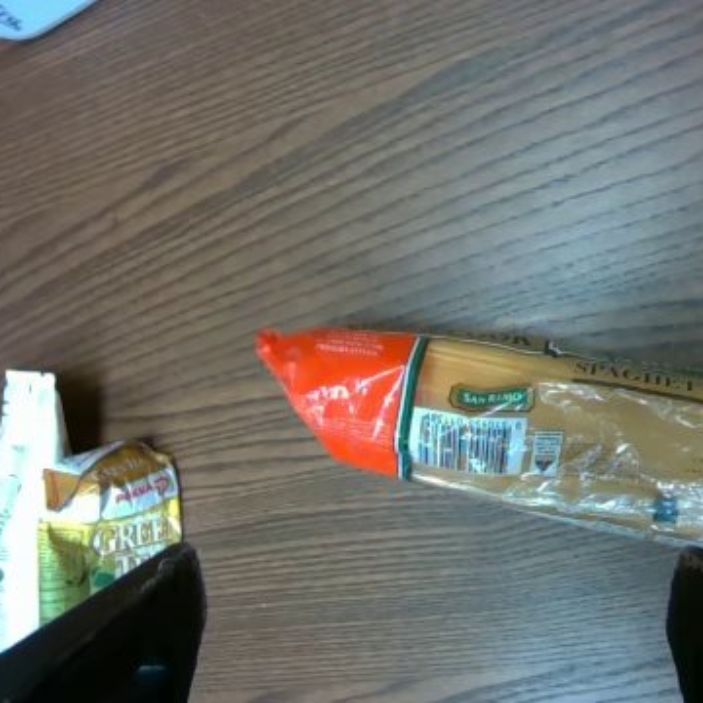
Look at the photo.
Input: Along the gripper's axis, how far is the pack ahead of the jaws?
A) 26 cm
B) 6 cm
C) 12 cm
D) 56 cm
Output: C)
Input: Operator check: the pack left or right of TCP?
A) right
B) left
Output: A)
